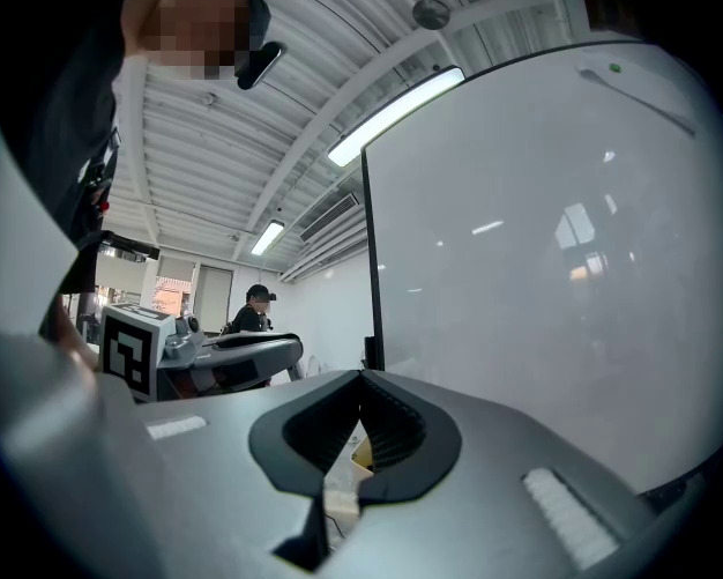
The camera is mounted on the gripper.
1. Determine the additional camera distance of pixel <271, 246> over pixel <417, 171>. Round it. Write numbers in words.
two hundred sixty-five centimetres
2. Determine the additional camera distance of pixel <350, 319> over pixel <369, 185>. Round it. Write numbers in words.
two hundred thirty-six centimetres
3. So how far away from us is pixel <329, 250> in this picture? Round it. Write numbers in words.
two hundred seventy-nine centimetres
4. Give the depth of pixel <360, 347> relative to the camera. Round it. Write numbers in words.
two hundred fifty-five centimetres
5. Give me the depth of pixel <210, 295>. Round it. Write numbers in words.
three hundred ten centimetres
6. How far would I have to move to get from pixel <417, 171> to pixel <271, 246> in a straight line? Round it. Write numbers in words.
three hundred twenty-three centimetres
